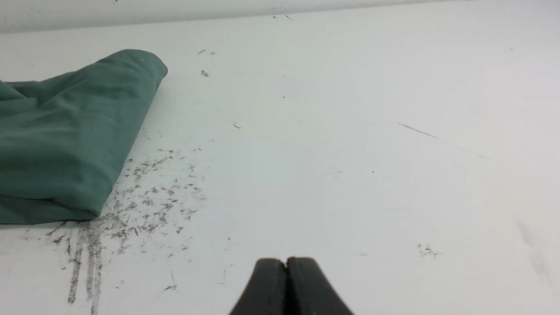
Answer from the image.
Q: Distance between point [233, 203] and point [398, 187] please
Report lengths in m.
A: 0.125 m
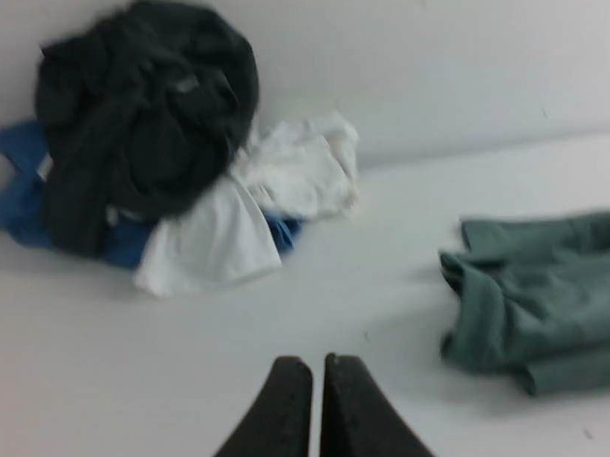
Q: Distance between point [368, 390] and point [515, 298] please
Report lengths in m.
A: 0.441 m
